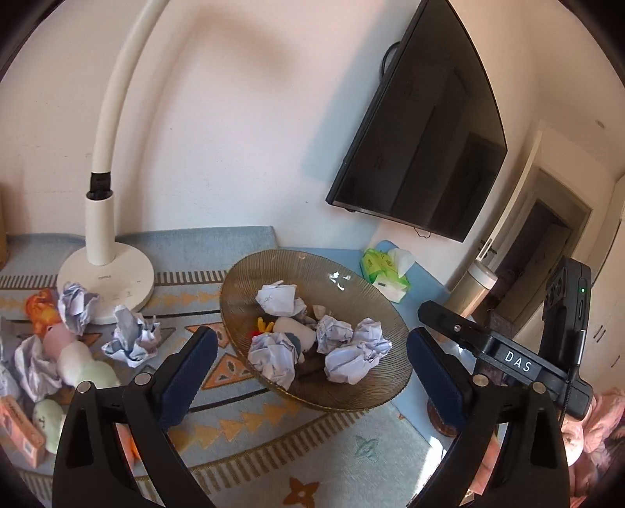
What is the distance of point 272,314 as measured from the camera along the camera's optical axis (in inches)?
12.50

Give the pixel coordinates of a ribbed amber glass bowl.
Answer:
(352, 274)

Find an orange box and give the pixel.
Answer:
[16,430]

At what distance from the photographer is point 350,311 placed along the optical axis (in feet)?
1.290

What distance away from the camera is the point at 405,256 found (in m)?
0.521

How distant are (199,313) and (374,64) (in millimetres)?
551

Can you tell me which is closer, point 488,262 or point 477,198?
point 477,198

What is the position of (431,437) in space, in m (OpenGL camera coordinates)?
(0.180, -0.261, -0.250)

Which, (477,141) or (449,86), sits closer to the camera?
(449,86)

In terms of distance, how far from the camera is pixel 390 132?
1.205 ft

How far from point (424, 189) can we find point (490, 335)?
51.2 cm

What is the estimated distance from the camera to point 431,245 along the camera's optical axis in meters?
1.049

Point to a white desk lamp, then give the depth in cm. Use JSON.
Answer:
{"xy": [106, 274], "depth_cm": 24.0}

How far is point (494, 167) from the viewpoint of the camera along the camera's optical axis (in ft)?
2.472

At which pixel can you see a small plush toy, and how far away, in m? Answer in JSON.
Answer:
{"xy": [293, 328], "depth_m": 0.295}

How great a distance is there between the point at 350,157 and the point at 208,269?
300mm

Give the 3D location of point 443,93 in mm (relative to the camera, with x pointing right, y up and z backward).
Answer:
(291, 364, -365)

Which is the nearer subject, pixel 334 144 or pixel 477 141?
pixel 334 144

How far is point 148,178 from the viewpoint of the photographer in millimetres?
295

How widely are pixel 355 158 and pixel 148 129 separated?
1.084 ft

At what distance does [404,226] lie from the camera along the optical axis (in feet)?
2.616
